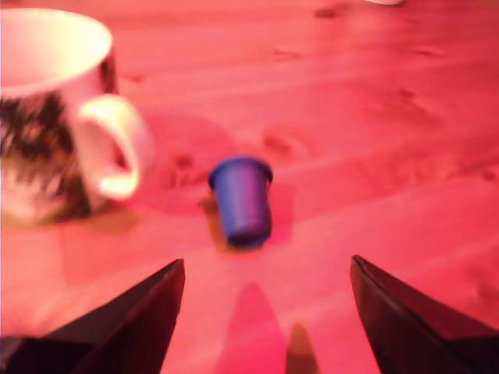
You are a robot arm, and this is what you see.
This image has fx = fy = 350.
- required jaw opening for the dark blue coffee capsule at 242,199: 3 centimeters
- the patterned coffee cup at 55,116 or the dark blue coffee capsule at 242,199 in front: The patterned coffee cup
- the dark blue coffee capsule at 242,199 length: 5 centimeters
